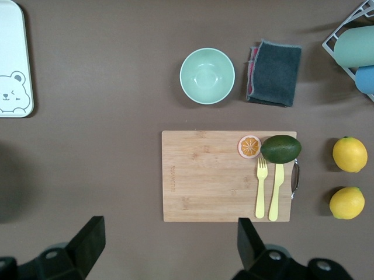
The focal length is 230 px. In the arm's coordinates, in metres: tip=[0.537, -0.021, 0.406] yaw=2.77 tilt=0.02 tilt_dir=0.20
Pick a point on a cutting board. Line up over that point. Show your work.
Cutting board: pixel (216, 175)
Spot straight below the gripper: (185, 144)
Error right in the image ≈ 0.076 m
Error up in the image ≈ -0.079 m
Image right, in the arm's axes = (cos(yaw), sin(yaw)) = (cos(2.77), sin(2.77)) = (-0.932, 0.363)
Image up, in the arm's axes = (-sin(yaw), cos(yaw)) = (-0.363, -0.932)
Move = error right × image right + error up × image up = 0.076 × (-0.932, 0.363) + (-0.079) × (-0.363, -0.932) = (-0.042, 0.101) m
New position = tip + move = (0.537, -0.021) + (-0.042, 0.101) = (0.495, 0.080) m
Length of the move = √((-0.042)² + 0.101²) = 0.109 m
Lined up before the move (within 0.02 m)? 0.109 ≥ 0.02, so no
